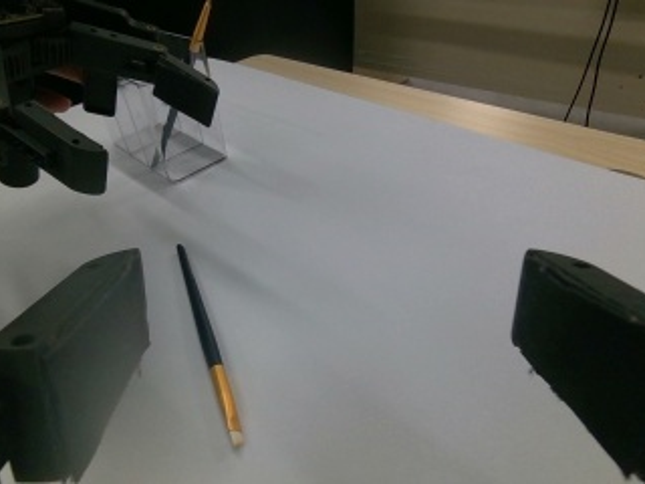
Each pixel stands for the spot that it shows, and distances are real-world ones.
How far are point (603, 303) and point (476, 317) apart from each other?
0.166 metres

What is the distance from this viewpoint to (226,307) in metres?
0.252

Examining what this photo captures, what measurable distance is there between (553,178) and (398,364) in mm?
200

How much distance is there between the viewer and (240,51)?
1044 mm

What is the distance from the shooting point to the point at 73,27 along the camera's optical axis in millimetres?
213

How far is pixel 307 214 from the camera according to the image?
0.316 meters

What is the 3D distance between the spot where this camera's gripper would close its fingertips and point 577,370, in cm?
5.7

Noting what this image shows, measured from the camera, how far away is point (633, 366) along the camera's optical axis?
0.226 ft

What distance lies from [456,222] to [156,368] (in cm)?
20.5

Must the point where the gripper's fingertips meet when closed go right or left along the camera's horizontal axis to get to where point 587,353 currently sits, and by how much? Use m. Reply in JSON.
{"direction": "right", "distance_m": 0.044}

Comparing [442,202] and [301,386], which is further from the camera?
[442,202]

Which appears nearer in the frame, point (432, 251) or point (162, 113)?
point (432, 251)

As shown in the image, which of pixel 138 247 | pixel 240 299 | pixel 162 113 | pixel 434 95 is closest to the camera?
pixel 240 299

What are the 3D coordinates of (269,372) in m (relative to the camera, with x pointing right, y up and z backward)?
(-0.027, -0.065, -0.217)

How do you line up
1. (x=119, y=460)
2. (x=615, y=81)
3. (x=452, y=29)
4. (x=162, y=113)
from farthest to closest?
(x=452, y=29)
(x=615, y=81)
(x=162, y=113)
(x=119, y=460)

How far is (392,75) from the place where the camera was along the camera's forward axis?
1.640 m

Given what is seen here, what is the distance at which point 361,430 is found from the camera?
191 millimetres

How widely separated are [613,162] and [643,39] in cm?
109.6

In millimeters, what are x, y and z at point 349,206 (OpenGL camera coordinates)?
(19, 26, -320)

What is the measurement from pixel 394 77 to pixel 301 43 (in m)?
0.551

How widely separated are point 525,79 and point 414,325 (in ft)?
4.563

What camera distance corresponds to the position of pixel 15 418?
0.058m

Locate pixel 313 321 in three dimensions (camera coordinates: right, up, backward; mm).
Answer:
(-5, -43, -240)

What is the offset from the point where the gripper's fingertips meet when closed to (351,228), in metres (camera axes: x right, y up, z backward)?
(0.018, 0.015, -0.186)

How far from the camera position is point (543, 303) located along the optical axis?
0.087 m

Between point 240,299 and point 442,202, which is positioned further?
point 442,202

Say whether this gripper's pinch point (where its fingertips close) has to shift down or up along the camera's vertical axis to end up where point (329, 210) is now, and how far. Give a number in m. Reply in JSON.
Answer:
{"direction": "up", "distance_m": 0.029}
